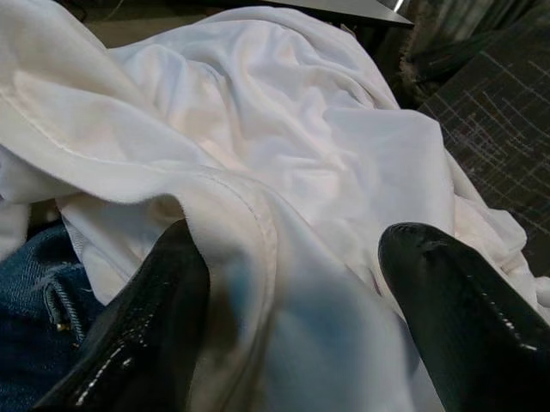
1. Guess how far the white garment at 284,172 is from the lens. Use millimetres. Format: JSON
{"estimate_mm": 178}
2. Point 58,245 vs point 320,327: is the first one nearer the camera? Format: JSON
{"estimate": false}
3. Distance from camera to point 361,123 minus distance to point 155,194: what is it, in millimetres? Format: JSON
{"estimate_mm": 140}
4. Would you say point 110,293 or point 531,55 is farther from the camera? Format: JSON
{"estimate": "point 531,55"}
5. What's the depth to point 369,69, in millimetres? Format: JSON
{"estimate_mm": 252}
